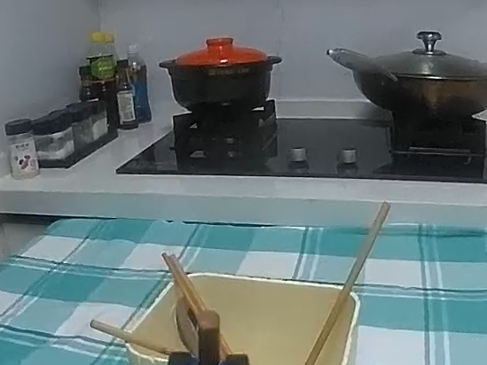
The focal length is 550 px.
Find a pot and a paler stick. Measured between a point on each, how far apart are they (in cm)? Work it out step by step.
Pot: at (225, 75), depth ≈ 101.0 cm
Paler stick: at (325, 328), depth ≈ 42.7 cm
Offset across the image ≈ 36.9 cm
Depth offset = 101.0 - 42.7 = 58.3 cm
Straight-line distance = √(offset across the image² + depth offset²) = √(36.9² + 58.3²) = 69.0 cm
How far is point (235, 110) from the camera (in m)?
1.076
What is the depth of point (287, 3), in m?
1.233
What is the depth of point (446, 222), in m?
0.752
